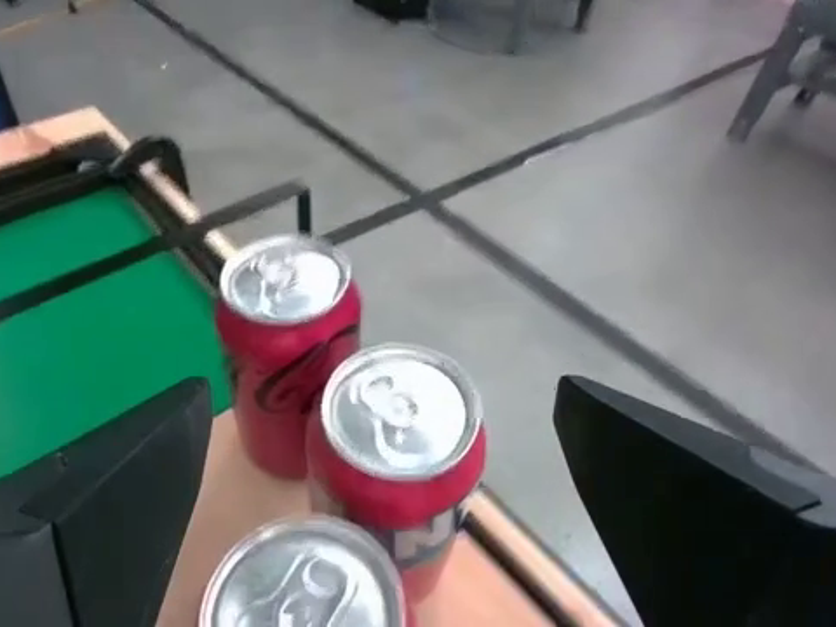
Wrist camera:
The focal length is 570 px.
<question>Work out how far the Coca-Cola can located at (309, 573) is from the camera's viewpoint. Report lengths in cm. Number only.</question>
<answer>15.5</answer>
<question>Before approaching the Coca-Cola can located at (309, 573), how far must I move horizontally and vertically to be lined up, in cm?</question>
<answer>left: 2.0, down: 6.7</answer>
